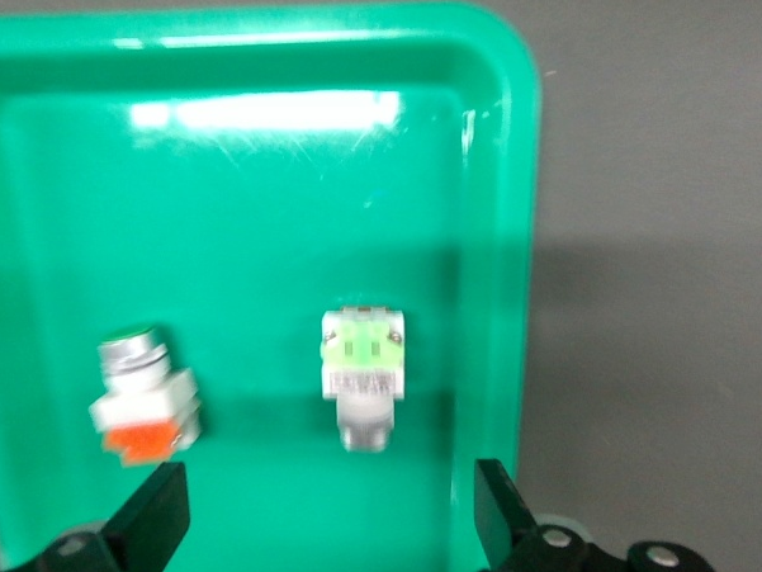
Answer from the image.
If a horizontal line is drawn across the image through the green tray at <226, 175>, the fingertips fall below it.
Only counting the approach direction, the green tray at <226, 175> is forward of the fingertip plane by 7.7cm.
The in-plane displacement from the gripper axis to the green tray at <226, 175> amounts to 5.5cm left and 11.8cm up.
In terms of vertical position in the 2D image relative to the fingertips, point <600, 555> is further down.
